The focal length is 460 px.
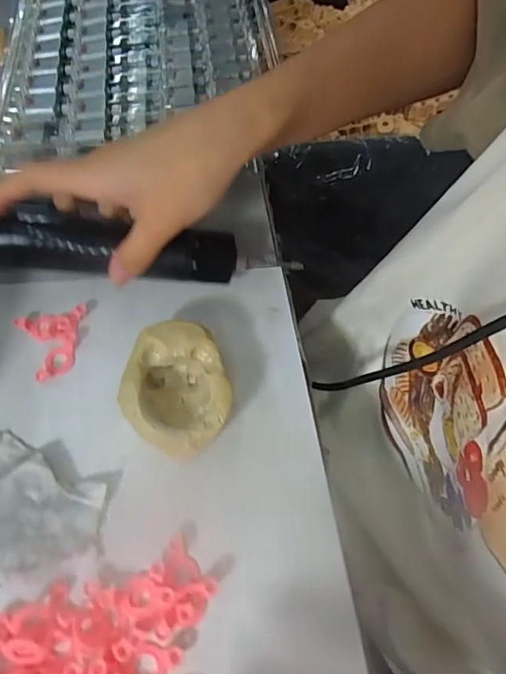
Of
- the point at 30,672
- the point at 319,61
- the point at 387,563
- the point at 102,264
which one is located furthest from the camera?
the point at 387,563

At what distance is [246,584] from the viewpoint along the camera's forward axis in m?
0.24

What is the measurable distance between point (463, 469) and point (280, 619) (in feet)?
0.42

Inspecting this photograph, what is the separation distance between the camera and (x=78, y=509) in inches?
9.39

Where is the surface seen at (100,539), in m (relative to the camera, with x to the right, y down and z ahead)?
(-0.079, 0.100, 0.239)

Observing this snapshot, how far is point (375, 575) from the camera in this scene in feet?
1.21

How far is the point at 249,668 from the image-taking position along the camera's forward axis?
8.96 inches

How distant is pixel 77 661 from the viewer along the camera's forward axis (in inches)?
8.39

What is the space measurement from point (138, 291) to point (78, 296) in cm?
4.1

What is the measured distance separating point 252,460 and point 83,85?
26.9 cm

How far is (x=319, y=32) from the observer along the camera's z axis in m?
0.63

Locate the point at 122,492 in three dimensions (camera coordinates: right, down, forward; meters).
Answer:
(-0.071, 0.081, 0.249)

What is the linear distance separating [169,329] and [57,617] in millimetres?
144

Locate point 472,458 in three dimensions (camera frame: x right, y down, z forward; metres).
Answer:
(0.111, 0.061, 0.276)

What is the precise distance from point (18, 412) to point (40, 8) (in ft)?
1.06

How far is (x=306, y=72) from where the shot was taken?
0.763 ft

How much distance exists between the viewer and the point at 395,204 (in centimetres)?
55.7

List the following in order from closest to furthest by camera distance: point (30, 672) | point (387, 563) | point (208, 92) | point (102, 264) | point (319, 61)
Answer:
point (30, 672) → point (319, 61) → point (102, 264) → point (208, 92) → point (387, 563)

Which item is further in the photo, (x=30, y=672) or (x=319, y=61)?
(x=319, y=61)

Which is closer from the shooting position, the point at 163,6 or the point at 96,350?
the point at 96,350

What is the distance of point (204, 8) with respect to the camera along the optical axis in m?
0.36

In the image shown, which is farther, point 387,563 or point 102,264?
point 387,563
